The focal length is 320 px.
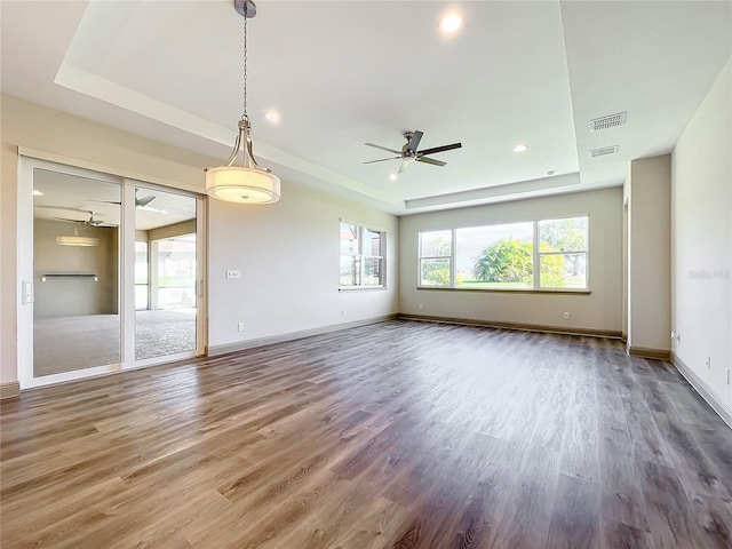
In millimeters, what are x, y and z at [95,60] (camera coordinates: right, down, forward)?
(-2329, -1846, 2732)

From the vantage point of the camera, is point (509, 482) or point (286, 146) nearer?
point (509, 482)

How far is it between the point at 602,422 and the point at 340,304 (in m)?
5.00

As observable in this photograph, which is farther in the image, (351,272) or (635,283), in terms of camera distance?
(351,272)

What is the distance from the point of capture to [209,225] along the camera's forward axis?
455cm

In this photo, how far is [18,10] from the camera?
208 centimetres

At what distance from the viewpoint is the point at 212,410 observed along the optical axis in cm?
273

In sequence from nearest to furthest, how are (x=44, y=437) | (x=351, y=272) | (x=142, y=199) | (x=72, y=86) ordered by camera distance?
(x=44, y=437)
(x=72, y=86)
(x=142, y=199)
(x=351, y=272)

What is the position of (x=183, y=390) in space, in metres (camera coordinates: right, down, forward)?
(-1.83, 1.17, 3.19)

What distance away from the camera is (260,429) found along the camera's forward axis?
2.40 m

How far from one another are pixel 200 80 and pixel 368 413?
343 cm

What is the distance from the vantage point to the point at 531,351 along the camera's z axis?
16.0 feet

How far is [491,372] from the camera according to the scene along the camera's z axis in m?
3.81

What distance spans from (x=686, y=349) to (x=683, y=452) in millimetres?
2130

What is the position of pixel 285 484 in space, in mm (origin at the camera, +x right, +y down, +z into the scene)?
(-449, 1168, 1767)

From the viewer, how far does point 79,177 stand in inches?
138

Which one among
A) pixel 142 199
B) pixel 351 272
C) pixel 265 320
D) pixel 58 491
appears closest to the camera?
pixel 58 491

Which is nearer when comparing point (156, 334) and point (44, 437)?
point (44, 437)

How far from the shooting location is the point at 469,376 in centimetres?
364

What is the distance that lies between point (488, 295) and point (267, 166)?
544 centimetres

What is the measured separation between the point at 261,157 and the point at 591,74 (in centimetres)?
383

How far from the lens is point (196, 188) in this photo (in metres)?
4.32

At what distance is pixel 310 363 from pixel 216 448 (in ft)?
6.91
